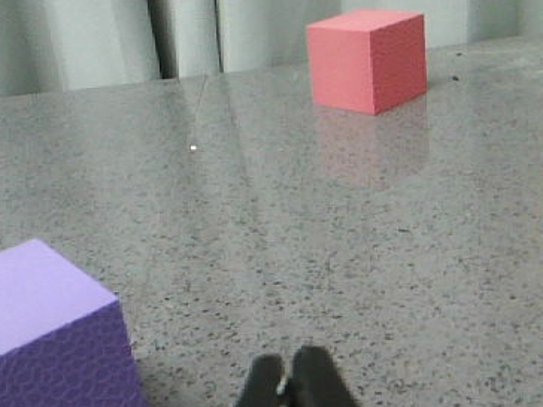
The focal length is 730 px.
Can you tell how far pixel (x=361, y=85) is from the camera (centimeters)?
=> Somewhere near 51.5 centimeters.
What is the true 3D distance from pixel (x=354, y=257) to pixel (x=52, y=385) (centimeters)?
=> That's roughly 16.9 centimeters.
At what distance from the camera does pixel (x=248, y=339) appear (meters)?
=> It's roughly 0.287 meters from the lens.
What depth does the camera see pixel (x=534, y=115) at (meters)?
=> It's 0.478 meters away.
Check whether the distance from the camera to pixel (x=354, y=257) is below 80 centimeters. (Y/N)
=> Y
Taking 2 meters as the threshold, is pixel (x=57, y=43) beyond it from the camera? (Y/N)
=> N
